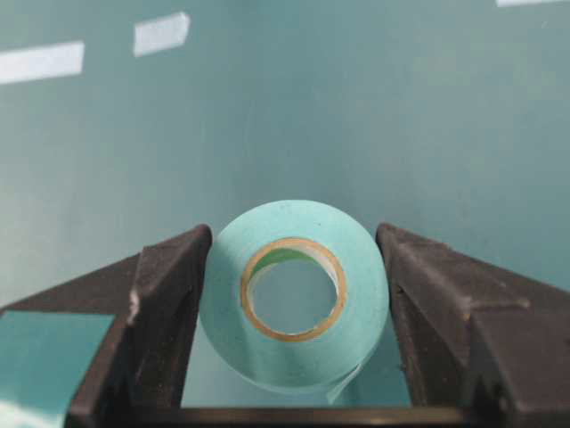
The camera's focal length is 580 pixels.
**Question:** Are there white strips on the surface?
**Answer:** Yes, near the top.

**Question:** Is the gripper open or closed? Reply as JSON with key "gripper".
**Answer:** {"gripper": "open"}

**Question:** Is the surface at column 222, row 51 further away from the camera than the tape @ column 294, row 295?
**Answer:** yes

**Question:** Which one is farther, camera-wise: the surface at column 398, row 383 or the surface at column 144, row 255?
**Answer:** the surface at column 398, row 383

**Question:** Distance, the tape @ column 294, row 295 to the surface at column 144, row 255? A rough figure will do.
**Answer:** around 4 inches

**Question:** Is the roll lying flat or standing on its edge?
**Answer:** The roll is lying flat.

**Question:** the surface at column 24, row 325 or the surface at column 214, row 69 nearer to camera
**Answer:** the surface at column 24, row 325

